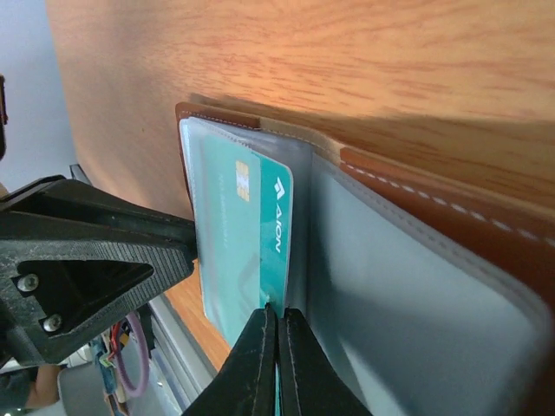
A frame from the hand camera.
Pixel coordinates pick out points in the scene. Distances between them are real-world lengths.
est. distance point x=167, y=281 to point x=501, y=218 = 0.12 m
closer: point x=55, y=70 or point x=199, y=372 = point x=199, y=372
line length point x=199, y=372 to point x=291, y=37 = 0.23 m
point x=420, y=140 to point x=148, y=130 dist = 0.18 m
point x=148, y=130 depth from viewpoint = 0.21 m
